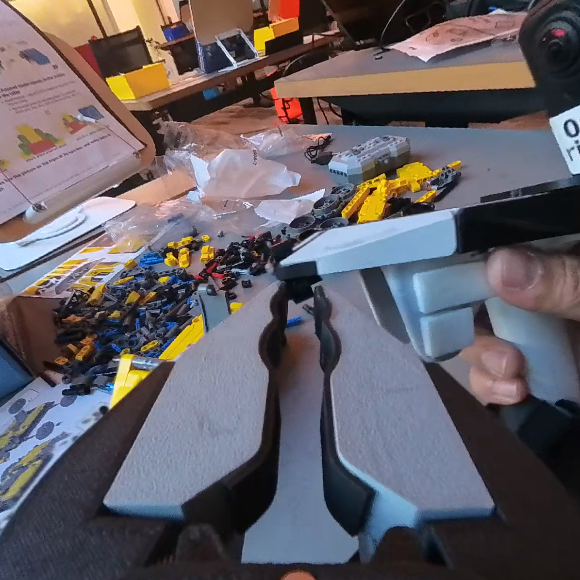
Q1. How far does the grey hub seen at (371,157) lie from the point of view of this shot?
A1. I'd estimate 494 mm.

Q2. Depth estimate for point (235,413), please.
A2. The camera is 79 mm from point (235,413).

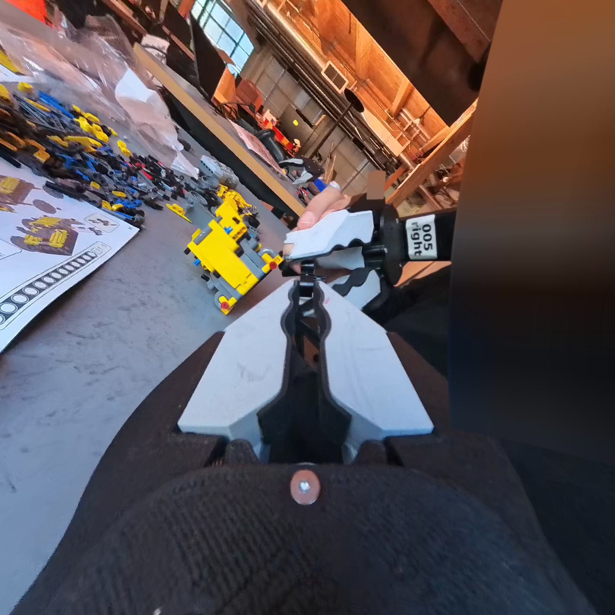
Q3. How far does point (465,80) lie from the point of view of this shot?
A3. I'd estimate 3214 mm.

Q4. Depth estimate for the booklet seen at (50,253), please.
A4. The camera is 183 mm from the booklet seen at (50,253).

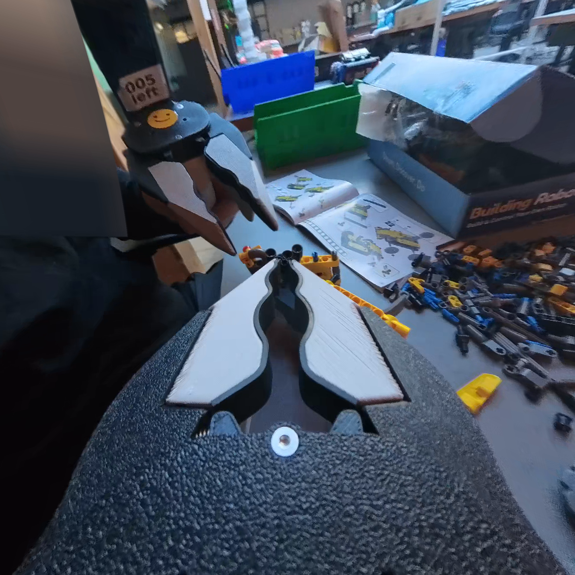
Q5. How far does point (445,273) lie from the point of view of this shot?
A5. I'd estimate 254 mm.

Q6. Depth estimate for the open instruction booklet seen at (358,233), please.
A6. The camera is 327 mm from the open instruction booklet seen at (358,233).

